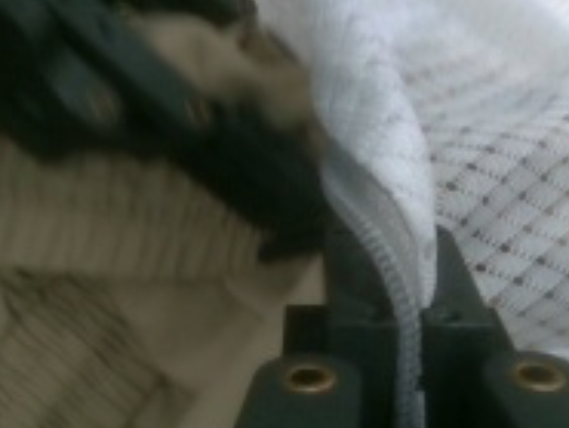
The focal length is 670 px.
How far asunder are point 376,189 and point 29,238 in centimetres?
9.6

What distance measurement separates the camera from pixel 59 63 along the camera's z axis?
125mm

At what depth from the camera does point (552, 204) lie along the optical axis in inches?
6.29

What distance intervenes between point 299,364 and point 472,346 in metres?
0.02

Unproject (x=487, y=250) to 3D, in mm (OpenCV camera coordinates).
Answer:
(48, 9, 155)

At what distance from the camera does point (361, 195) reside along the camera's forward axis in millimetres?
89

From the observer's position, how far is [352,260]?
9.0 cm

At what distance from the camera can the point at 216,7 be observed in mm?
166

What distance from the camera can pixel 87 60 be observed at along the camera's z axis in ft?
0.42

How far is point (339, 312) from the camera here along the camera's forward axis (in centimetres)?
8.1

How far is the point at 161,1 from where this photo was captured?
6.56 inches

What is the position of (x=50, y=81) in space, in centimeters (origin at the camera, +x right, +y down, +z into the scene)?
(-4.2, -2.4, 12.4)

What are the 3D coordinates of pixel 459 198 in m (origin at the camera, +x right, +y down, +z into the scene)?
(0.040, -0.004, 0.152)

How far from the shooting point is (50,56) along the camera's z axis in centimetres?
12.4

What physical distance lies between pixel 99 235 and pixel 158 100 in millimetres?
41
